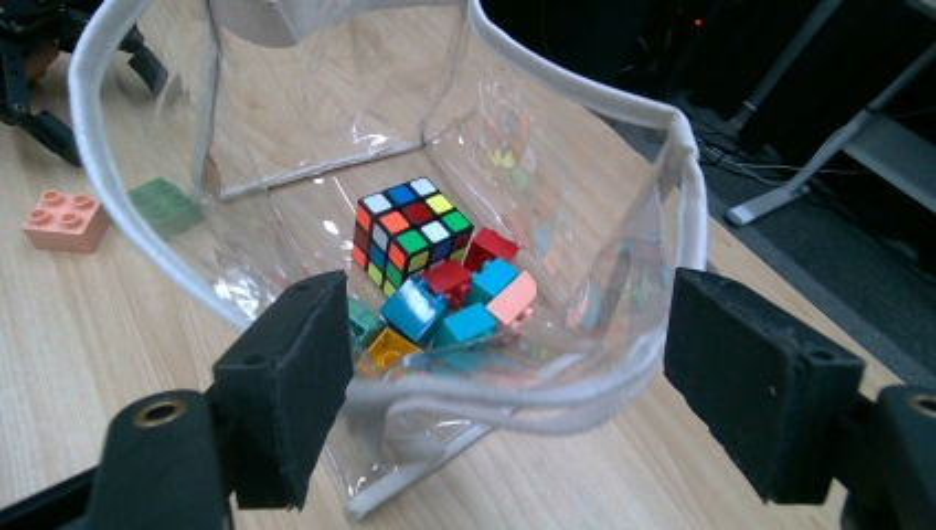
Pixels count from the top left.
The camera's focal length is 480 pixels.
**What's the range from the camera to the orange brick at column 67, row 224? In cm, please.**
28.5 centimeters

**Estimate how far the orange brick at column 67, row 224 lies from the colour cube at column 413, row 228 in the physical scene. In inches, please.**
8.1 inches

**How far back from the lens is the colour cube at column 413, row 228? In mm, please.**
304 millimeters

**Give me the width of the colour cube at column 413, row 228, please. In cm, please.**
8.0 centimeters

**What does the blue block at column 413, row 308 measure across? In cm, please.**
3.3 centimeters

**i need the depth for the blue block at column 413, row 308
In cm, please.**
29.4 centimeters

